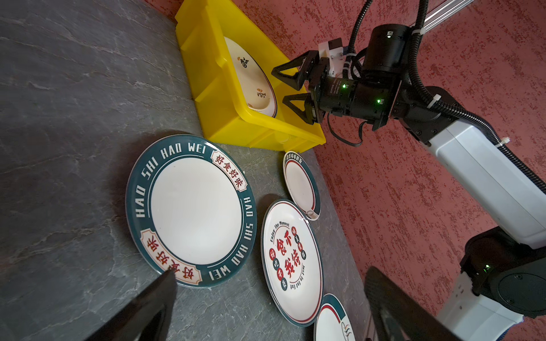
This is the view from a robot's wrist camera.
1. I want a half-size crop that includes the HAO SHI HAO WEI plate at (190, 205). Which half do I discard, right or left?
right
2. To protect a centred gripper from the HAO SHI HAO WEI plate at (190, 205), on which side should a bumper pad go, right or left?
left
